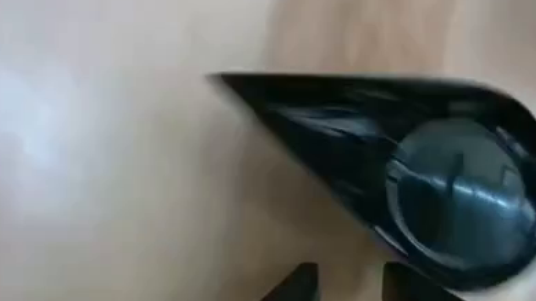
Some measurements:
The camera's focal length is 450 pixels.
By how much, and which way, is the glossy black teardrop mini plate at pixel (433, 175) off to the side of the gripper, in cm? 1.6 centimetres to the right
